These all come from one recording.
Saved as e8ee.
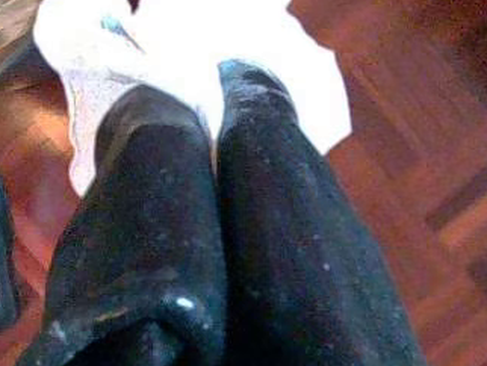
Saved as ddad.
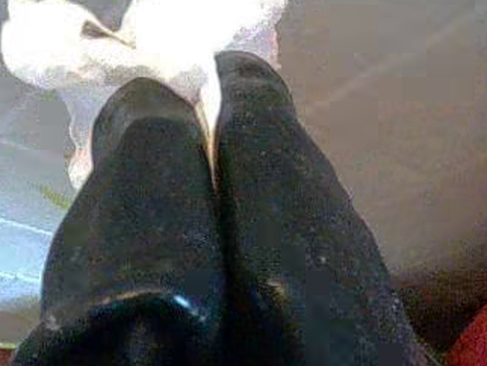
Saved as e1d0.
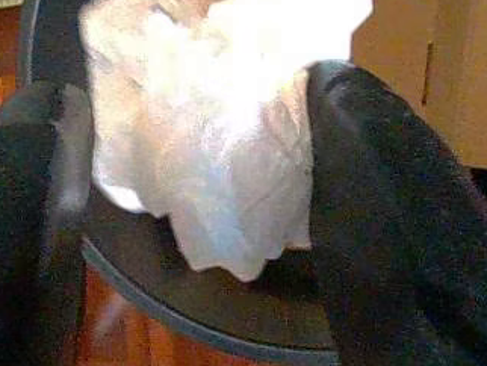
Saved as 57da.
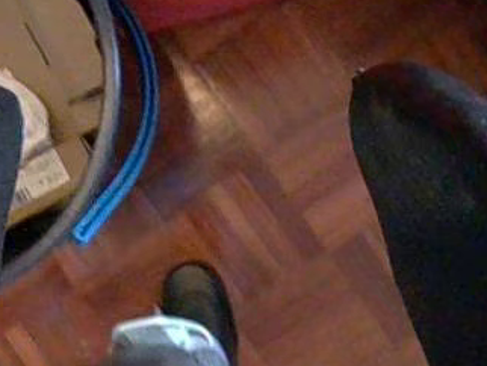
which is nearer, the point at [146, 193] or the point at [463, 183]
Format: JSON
{"estimate": "point at [463, 183]"}
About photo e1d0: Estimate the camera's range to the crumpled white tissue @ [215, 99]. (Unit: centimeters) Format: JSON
{"estimate_cm": 9.8}
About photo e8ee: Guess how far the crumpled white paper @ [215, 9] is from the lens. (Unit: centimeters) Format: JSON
{"estimate_cm": 9.4}
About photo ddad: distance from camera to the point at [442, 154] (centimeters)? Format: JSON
{"estimate_cm": 30.6}
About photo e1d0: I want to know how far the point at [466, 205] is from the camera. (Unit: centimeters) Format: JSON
{"estimate_cm": 6.6}
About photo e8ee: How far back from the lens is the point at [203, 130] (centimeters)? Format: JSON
{"estimate_cm": 7.0}
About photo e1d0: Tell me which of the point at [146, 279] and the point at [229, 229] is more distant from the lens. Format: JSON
{"estimate": "point at [146, 279]"}
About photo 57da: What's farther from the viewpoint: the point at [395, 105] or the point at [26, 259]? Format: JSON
{"estimate": "point at [26, 259]"}
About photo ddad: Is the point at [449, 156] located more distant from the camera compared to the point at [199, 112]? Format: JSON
{"estimate": true}
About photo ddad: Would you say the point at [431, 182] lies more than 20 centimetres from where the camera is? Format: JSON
{"estimate": true}
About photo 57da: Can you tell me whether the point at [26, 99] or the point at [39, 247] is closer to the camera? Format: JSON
{"estimate": "point at [39, 247]"}
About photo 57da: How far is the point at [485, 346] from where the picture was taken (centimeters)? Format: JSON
{"estimate_cm": 7.1}
